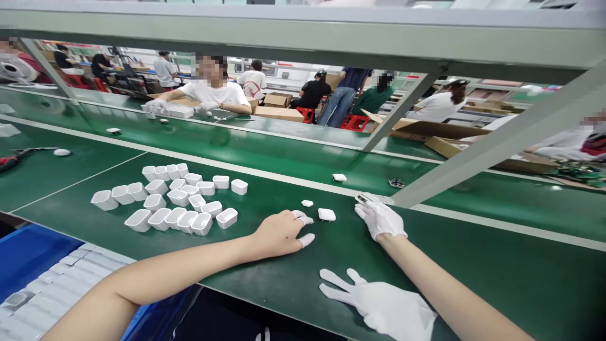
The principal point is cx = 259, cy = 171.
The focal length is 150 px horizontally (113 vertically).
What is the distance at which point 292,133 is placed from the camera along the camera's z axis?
843 mm

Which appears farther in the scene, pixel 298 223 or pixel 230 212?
pixel 230 212

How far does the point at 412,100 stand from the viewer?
57.9cm

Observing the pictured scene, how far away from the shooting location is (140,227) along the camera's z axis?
304mm

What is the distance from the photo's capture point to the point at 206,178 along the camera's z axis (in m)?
0.486

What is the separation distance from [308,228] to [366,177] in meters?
0.403

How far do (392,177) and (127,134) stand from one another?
3.836ft

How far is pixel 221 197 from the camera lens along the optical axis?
1.369 feet

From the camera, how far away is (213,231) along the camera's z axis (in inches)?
13.13

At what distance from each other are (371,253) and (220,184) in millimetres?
404

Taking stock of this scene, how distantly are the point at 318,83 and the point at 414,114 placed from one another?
5.748ft

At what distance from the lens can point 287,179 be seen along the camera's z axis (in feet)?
1.493

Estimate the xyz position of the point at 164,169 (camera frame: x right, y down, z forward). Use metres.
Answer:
(-0.272, -0.009, 0.433)

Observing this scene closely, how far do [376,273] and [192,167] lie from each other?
57.8cm

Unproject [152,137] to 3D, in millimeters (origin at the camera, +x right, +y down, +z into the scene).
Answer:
(-527, -226, 747)

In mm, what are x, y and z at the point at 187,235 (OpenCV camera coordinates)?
(-152, 180, 321)

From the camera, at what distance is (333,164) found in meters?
0.655

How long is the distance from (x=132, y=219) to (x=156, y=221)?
0.049 m

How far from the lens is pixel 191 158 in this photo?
51.0 cm
